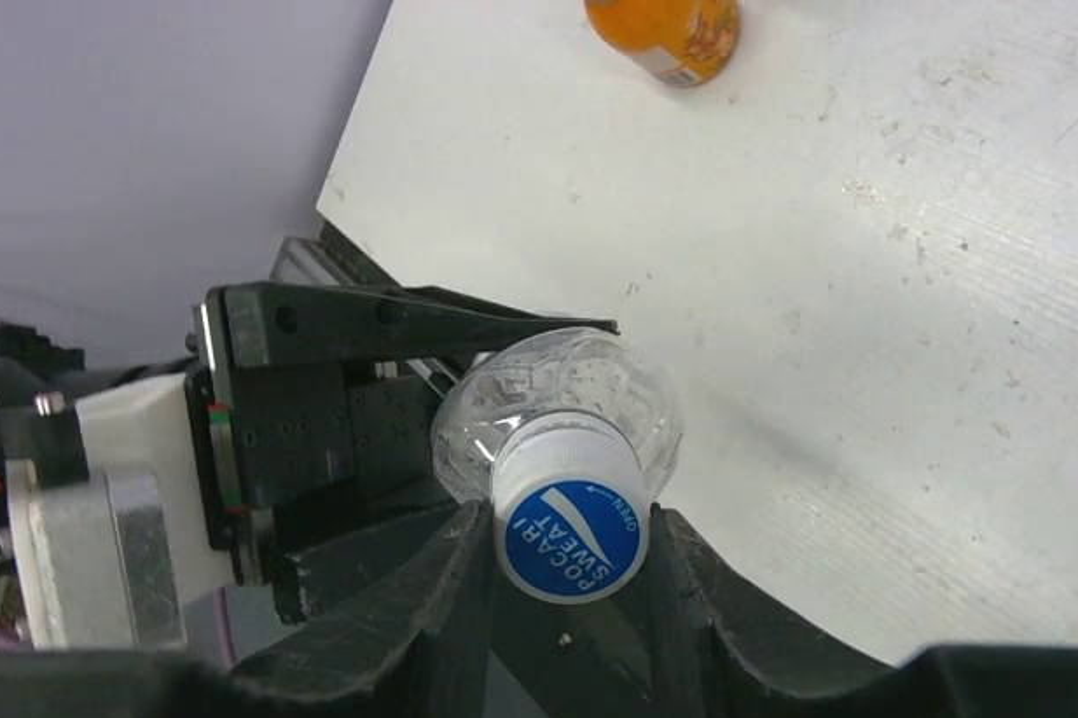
Q1. Should the photographer's focus distance for the blue-and-white cap located at [572, 505] be set nearer or farther compared with that for the orange bottle located at [675, 35]?
A1. nearer

Q2. Flicking between left and right images of a stereo camera here, which would appear to jump more: the orange bottle located at [675, 35] or the blue-and-white cap located at [572, 505]?
A2. the blue-and-white cap

